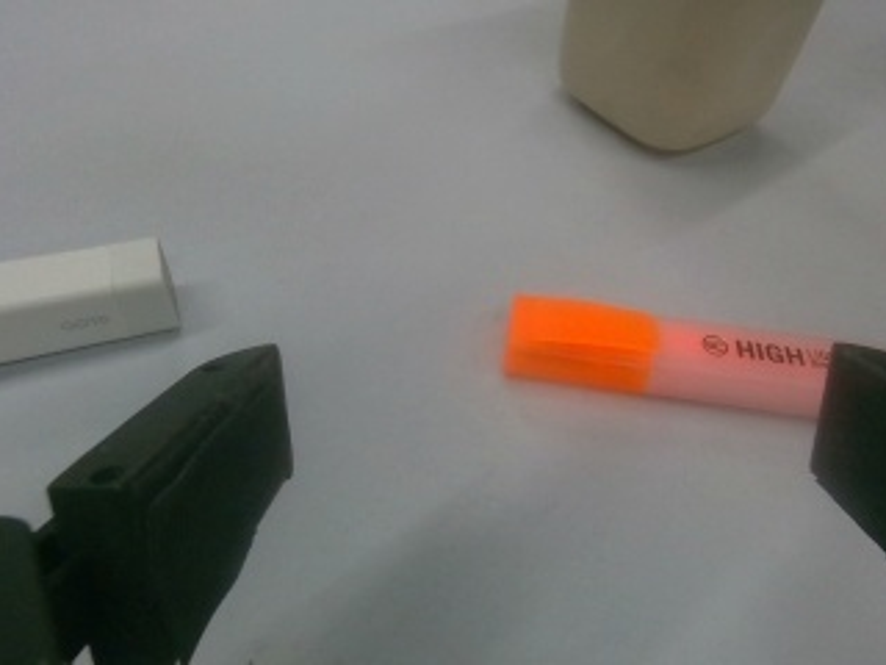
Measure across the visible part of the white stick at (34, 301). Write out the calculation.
Actual size ≈ 2.4 cm
Endpoints: (28, 259), (43, 352)
Size in the image = √((43 − 28)² + (352 − 259)²) = 94 px
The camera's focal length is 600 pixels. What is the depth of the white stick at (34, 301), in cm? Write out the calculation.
Depth = focal length × actual size ÷ size in the image = 600 × 2.4 ÷ 94 = 15.3 cm
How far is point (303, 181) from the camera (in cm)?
22.0
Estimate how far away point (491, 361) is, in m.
0.174
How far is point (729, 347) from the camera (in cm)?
16.7
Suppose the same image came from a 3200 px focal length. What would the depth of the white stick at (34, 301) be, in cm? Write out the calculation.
Depth = focal length × actual size ÷ size in the image = 3200 × 2.4 ÷ 94 = 81.7 cm
